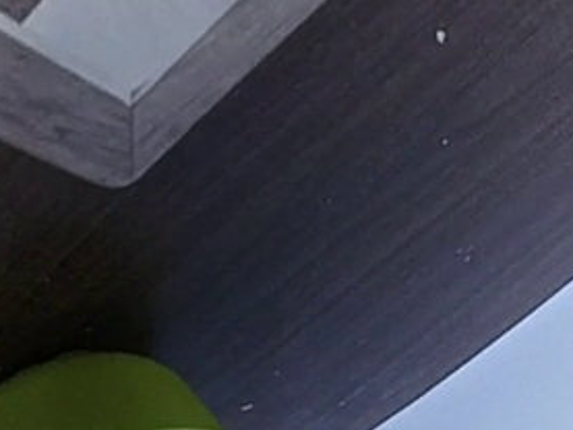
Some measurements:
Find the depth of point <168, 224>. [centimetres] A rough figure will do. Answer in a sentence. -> Point <168, 224> lies at roughly 22cm from the camera.
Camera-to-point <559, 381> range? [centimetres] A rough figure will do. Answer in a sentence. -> Looking through the camera, point <559, 381> is about 46cm away.
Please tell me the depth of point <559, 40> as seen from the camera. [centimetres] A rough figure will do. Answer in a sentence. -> Relative to the camera, point <559, 40> sits at a depth of 24cm.
